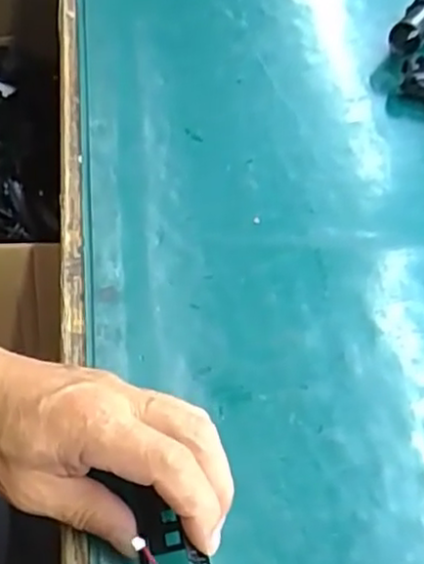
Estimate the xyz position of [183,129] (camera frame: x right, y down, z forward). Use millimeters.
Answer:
(-21, -98, 490)

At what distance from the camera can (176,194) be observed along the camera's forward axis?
1.521ft

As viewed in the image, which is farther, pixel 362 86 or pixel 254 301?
pixel 362 86

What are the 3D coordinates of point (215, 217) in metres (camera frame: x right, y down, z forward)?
(0.001, -0.038, 0.456)

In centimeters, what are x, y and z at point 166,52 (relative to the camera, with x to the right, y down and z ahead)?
(-3.6, -16.2, 54.3)

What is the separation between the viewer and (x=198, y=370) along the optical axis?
0.391 meters

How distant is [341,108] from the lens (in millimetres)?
523

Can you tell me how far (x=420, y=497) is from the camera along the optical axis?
0.373 m

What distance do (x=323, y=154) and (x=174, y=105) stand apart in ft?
0.347

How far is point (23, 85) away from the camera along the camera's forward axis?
0.824m

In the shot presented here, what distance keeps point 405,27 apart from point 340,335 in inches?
9.80

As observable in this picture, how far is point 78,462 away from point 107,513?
33mm

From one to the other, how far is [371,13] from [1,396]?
0.437 m

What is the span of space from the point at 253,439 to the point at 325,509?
0.173 feet

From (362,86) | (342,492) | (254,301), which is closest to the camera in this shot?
(342,492)

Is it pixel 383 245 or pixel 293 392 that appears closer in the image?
pixel 293 392

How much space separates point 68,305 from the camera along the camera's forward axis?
15.73 inches

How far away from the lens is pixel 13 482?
29.5 cm

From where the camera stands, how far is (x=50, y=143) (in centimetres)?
76.9

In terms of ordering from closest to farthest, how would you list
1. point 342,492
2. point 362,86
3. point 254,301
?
point 342,492 → point 254,301 → point 362,86

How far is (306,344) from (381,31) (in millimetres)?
281

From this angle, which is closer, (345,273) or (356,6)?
(345,273)

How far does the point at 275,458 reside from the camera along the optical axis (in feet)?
1.219
